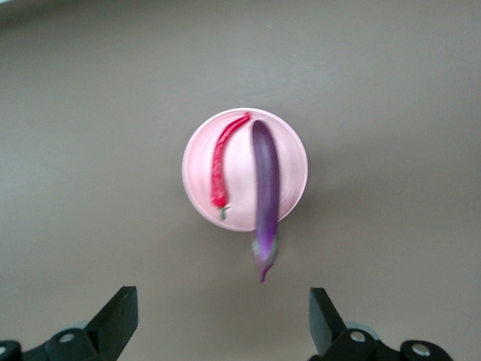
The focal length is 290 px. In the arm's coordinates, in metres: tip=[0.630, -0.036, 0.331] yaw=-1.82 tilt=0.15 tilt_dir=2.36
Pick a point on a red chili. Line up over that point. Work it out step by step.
Red chili: at (219, 197)
Where the gripper would land: (252, 177)
Offset right in the image ~ -0.053 m
Offset up in the image ~ -0.029 m
Image right, in the arm's axes = (cos(yaw), sin(yaw)) = (cos(-1.82), sin(-1.82)) = (-0.247, -0.969)
Image up, in the arm's axes = (-sin(yaw), cos(yaw)) = (0.969, -0.247)
Move = offset right * image right + offset up * image up = -0.053 * (-0.247, -0.969) + (-0.029) * (0.969, -0.247) = (-0.015, 0.059) m
Goal = tip + move = (0.630, -0.036) + (-0.015, 0.059) = (0.615, 0.023) m
Length of the move = sqrt((-0.015)**2 + 0.059**2) = 0.061 m
Lined up already (within 0.02 m)? 0.061 >= 0.02, so no
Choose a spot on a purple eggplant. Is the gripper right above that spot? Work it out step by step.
Purple eggplant: at (267, 176)
Where the gripper would land: (252, 177)
Offset right in the image ~ 0.026 m
Offset up in the image ~ 0.014 m
Image right, in the arm's axes = (cos(yaw), sin(yaw)) = (cos(-1.82), sin(-1.82)) = (-0.247, -0.969)
Image up, in the arm's axes = (-sin(yaw), cos(yaw)) = (0.969, -0.247)
Move = offset right * image right + offset up * image up = 0.026 * (-0.247, -0.969) + 0.014 * (0.969, -0.247) = (0.007, -0.029) m
Goal = tip + move = (0.630, -0.036) + (0.007, -0.029) = (0.637, -0.065) m
Length of the move = sqrt(0.007**2 + (-0.029)**2) = 0.030 m
Lined up (within 0.02 m)? 0.030 >= 0.02, so no
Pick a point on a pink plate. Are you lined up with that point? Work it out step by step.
Pink plate: at (239, 165)
Where the gripper would land: (252, 177)
Offset right in the image ~ -0.021 m
Offset up in the image ~ 0.021 m
Image right, in the arm's axes = (cos(yaw), sin(yaw)) = (cos(-1.82), sin(-1.82)) = (-0.247, -0.969)
Image up, in the arm's axes = (-sin(yaw), cos(yaw)) = (0.969, -0.247)
Move = offset right * image right + offset up * image up = -0.021 * (-0.247, -0.969) + 0.021 * (0.969, -0.247) = (0.026, 0.015) m
Goal = tip + move = (0.630, -0.036) + (0.026, 0.015) = (0.656, -0.021) m
Length of the move = sqrt(0.026**2 + 0.015**2) = 0.030 m
Lined up (within 0.02 m)? 0.030 >= 0.02, so no
